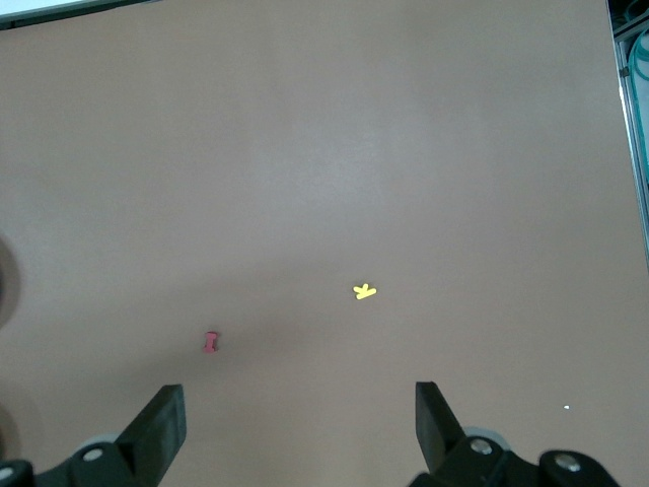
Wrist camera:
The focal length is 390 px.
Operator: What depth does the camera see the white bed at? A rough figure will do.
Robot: not found
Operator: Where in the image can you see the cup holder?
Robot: not in frame
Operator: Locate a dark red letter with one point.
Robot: (211, 342)
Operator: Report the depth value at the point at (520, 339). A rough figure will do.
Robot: 0.67m
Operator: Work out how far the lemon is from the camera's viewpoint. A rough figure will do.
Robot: not in view
